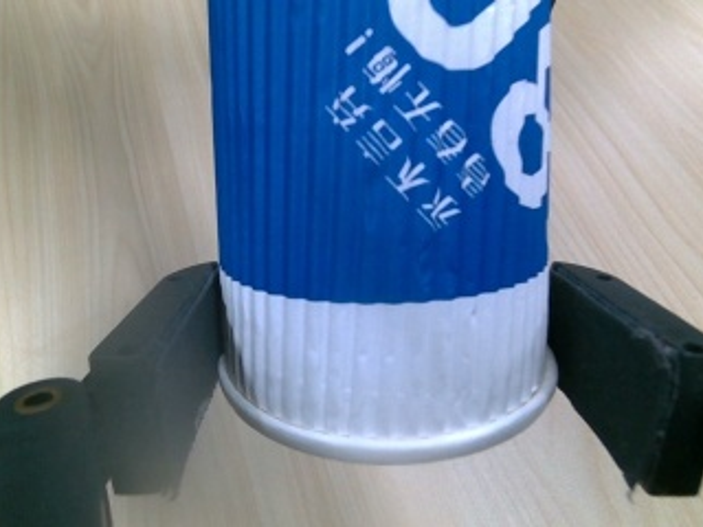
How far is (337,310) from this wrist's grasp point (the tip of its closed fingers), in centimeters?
4.3

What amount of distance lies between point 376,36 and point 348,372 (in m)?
0.047

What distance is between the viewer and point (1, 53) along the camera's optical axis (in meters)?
0.326

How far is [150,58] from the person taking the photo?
1.074 feet

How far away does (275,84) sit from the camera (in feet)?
0.215

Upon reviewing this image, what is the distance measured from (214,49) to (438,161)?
39 millimetres

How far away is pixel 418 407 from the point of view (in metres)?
0.073

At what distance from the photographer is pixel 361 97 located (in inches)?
2.52

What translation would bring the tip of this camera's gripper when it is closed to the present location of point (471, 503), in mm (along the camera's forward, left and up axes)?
(90, -44, -95)

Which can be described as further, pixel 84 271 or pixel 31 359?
pixel 84 271

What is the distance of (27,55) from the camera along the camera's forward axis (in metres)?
0.324

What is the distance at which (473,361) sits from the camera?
0.074m

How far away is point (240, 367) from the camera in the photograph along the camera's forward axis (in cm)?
8.2

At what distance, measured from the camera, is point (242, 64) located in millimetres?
68

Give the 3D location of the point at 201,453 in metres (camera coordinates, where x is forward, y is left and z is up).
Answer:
(0.205, 0.065, -0.083)

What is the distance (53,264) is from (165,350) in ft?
0.725

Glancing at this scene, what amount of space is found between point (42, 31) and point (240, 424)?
1.059 ft

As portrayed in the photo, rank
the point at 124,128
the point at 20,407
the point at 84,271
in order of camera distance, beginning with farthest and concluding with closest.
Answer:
the point at 124,128, the point at 84,271, the point at 20,407

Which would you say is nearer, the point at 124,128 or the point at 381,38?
the point at 381,38

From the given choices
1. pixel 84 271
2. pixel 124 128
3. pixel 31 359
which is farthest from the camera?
pixel 124 128

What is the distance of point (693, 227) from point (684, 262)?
0.087 ft

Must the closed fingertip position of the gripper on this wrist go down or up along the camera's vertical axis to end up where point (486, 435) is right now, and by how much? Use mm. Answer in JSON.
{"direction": "down", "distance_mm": 21}

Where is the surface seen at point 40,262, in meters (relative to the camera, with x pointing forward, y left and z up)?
(0.245, 0.163, 0.001)

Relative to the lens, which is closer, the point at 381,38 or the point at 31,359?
the point at 381,38

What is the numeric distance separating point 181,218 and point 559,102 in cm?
25.3

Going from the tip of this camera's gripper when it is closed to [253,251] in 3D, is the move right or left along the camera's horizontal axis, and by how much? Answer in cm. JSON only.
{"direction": "left", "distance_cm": 2.1}

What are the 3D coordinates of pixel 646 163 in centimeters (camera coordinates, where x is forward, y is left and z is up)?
(29.7, -18.2, 6.2)
